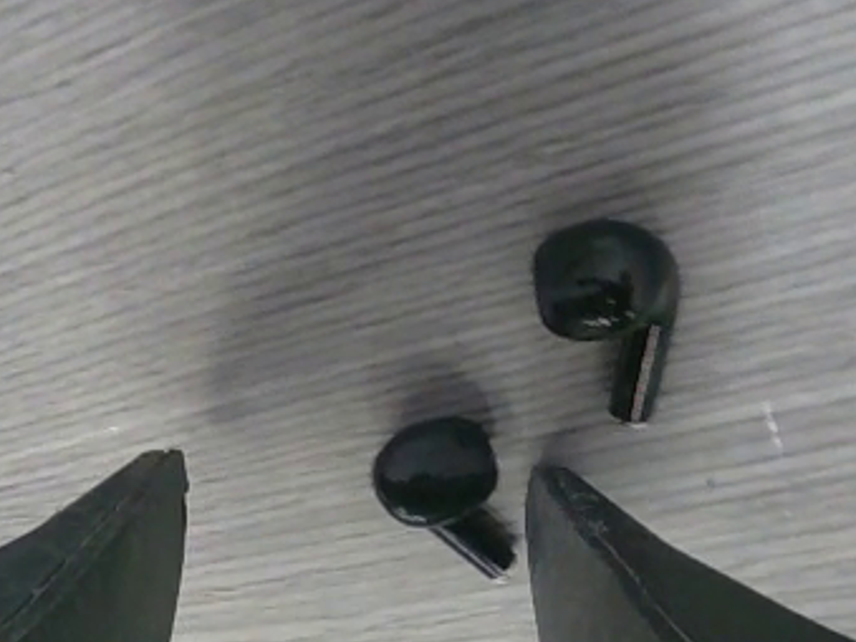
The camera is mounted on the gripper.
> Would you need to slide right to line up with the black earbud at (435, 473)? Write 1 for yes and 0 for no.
1
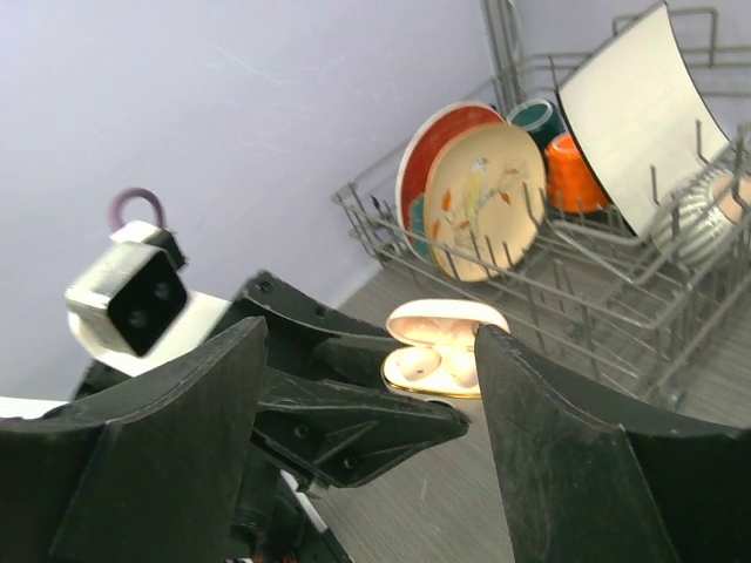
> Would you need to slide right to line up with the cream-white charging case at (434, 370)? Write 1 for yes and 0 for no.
1
